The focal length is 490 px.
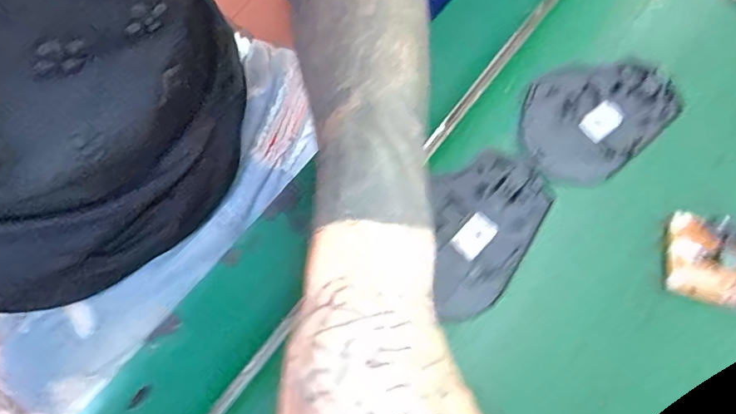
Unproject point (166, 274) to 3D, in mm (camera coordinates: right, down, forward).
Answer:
(-178, 59, 421)

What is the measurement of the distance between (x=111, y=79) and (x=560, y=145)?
268 millimetres

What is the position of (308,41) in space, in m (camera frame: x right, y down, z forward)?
(-0.032, -0.087, 0.252)

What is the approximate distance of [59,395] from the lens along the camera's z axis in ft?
1.26

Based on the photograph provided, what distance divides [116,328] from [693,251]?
42.0 centimetres

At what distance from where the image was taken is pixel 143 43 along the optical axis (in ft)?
0.81

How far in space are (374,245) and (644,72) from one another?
0.814 ft

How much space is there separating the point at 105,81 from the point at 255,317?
0.15 meters

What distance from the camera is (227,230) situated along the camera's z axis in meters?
0.44

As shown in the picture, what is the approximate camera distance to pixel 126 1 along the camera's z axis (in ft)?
0.72

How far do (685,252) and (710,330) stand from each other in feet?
0.14

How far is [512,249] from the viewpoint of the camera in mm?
290

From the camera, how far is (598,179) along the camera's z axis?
12.23 inches

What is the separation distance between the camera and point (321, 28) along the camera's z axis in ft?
0.79

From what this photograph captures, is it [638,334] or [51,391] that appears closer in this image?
[638,334]

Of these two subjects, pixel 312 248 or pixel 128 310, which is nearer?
pixel 312 248

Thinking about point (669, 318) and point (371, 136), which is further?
point (669, 318)

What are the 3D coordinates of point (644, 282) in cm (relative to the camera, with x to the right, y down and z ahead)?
(15.8, 4.3, 29.3)

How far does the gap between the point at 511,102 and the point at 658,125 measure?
90mm

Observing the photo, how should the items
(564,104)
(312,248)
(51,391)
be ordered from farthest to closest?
(51,391)
(564,104)
(312,248)

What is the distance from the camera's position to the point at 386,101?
22.6cm

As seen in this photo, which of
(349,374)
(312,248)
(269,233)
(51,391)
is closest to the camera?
(349,374)

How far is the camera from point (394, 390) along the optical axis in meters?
0.19
